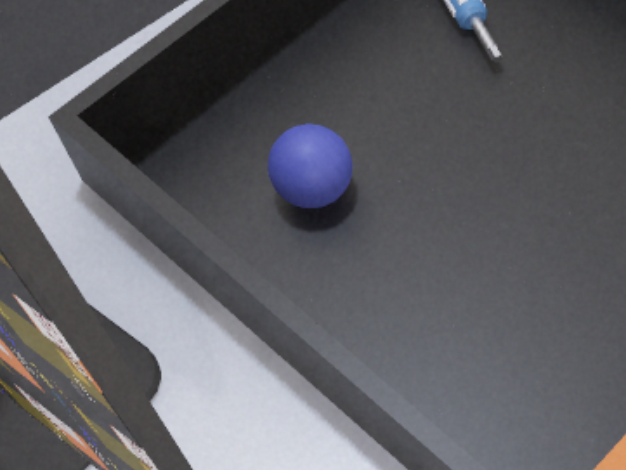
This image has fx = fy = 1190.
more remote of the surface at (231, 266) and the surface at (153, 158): surface at (153, 158)
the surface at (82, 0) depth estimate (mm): 1824
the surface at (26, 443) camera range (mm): 763
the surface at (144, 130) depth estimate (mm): 866
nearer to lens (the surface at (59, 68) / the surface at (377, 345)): surface at (377, 345)
